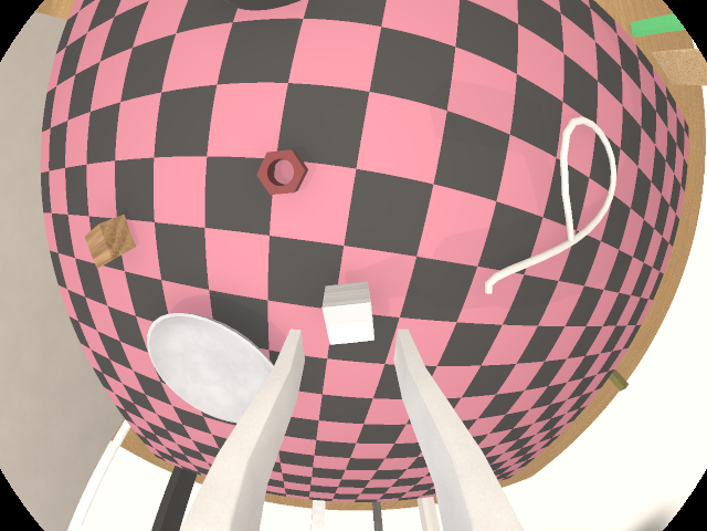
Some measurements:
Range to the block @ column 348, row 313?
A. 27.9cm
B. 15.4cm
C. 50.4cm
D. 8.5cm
B
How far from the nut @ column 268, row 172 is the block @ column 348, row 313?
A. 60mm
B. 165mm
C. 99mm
C
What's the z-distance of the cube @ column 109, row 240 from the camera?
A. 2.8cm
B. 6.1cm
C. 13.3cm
C
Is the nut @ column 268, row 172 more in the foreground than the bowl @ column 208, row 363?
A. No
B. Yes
B
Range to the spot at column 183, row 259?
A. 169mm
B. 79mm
A
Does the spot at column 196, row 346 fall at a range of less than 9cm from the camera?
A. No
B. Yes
A
